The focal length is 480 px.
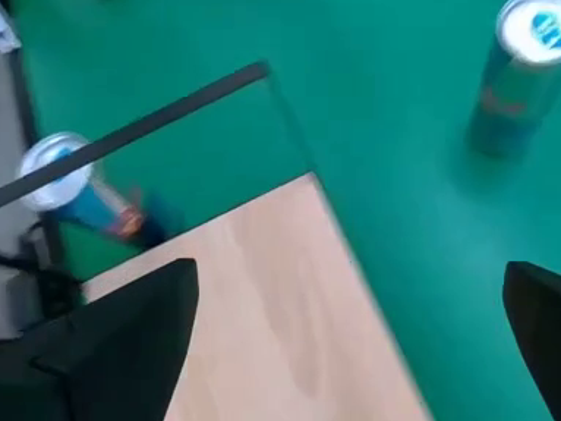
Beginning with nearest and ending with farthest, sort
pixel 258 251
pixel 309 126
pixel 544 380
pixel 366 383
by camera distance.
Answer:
pixel 544 380, pixel 366 383, pixel 258 251, pixel 309 126

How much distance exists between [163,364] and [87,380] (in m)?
0.025

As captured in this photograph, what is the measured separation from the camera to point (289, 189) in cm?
36.3

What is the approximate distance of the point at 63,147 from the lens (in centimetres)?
30.4

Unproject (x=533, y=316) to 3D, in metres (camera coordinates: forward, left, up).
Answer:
(0.092, -0.051, -0.021)

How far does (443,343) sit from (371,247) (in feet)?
0.292

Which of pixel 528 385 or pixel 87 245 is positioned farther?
pixel 87 245

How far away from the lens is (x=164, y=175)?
43.9 centimetres

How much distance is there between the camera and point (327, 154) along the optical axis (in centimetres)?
41.1

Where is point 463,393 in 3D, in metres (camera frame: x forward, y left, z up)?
(0.321, -0.127, -0.126)

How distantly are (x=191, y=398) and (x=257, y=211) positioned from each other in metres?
0.139

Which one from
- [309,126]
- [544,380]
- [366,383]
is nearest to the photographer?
[544,380]

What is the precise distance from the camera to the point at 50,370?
0.199ft

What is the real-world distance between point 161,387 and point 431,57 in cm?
40.8

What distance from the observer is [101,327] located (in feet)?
0.237

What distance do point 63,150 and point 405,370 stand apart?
0.848 ft

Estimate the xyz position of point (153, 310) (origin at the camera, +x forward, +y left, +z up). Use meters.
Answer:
(0.083, 0.022, -0.017)

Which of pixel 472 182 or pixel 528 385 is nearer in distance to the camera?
pixel 528 385

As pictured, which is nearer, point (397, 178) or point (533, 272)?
point (533, 272)

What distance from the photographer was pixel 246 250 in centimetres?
35.6

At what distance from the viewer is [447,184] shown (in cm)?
37.7

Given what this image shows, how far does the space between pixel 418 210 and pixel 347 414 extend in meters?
0.164

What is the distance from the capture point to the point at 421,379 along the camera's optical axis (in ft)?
1.086
